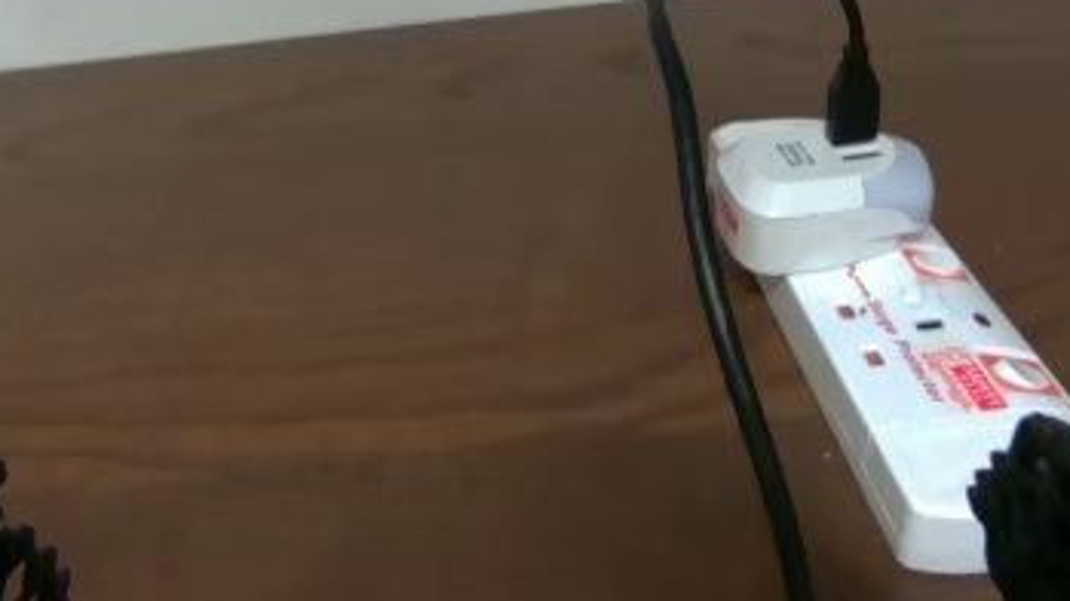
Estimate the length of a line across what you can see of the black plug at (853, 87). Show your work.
Physical size ≈ 3.3 cm
Edge pixels: (853, 47), (853, 142)
Size in pixels = 142 − 47 = 95 px
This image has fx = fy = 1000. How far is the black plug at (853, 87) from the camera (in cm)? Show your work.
Distance = focal length × physical size ÷ size in pixels = 1000 × 3.3 ÷ 95 = 34.7 cm
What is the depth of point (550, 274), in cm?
39.4
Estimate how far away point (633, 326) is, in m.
0.364
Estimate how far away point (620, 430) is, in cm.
32.1
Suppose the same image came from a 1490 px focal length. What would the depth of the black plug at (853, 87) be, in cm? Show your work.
Distance = focal length × physical size ÷ size in pixels = 1490 × 3.3 ÷ 95 = 51.8 cm
